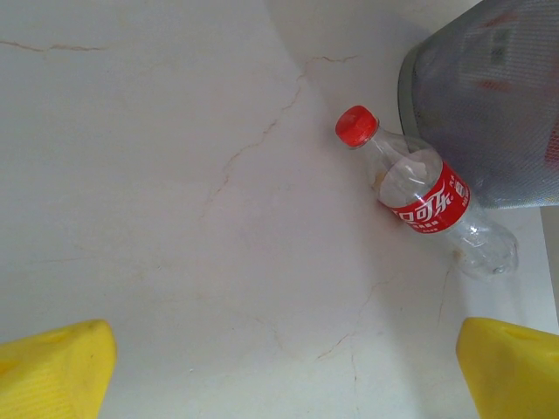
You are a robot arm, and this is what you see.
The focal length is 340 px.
Before grasping the white bottle, does the gripper need to go left? Return a boolean.
Answer:
false
How much more must the gripper move forward for its fingers to be level with the white bottle? (Unit: cm)
Answer:
18.9
